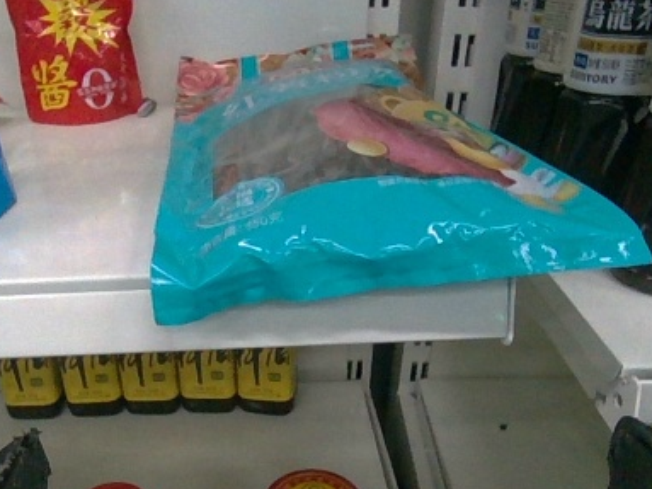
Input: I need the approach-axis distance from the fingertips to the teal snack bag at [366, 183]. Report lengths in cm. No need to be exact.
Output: 22 centimetres
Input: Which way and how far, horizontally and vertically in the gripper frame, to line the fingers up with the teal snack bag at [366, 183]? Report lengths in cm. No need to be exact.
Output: Right by 4 centimetres, then down by 4 centimetres
